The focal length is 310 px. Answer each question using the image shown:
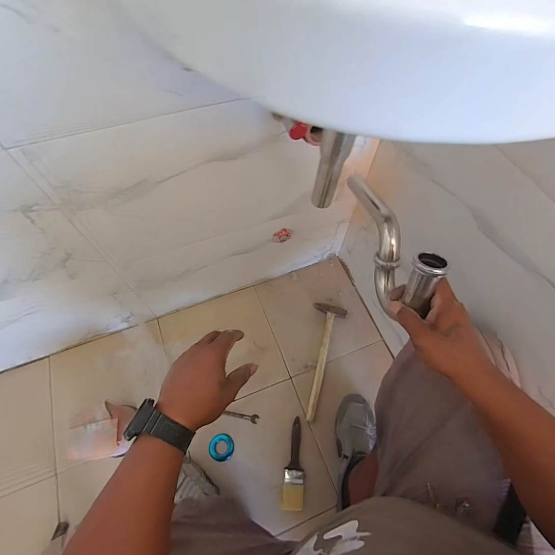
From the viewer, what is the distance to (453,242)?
0.53 m

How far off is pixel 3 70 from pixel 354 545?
60.3cm

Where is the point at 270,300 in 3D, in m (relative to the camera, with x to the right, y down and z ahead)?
(-0.021, 0.072, 0.967)

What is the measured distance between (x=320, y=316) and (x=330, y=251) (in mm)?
206

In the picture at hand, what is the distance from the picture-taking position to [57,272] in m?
0.60

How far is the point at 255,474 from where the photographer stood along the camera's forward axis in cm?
75.1

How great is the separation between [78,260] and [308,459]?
0.68m

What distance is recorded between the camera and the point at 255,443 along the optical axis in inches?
30.53

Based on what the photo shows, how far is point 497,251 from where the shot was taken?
46.2cm

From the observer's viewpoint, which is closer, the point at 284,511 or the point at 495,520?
the point at 495,520

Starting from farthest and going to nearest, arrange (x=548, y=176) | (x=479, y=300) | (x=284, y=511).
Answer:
(x=284, y=511) > (x=479, y=300) > (x=548, y=176)

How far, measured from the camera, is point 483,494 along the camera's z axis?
0.40m

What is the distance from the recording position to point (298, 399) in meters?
0.82

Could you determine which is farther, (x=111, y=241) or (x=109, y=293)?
(x=109, y=293)

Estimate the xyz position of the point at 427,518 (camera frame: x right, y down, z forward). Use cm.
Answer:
(16.2, 26.0, 33.5)

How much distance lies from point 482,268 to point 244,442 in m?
0.66

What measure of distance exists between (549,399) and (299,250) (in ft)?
2.06

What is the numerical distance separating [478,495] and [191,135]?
65.3cm

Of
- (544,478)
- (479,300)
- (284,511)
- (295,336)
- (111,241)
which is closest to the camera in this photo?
(544,478)

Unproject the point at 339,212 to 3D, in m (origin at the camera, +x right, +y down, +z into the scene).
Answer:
(0.160, -0.168, 0.794)

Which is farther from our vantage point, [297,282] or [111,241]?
[297,282]

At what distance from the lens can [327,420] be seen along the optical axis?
31.35 inches

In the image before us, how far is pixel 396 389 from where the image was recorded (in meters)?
0.51
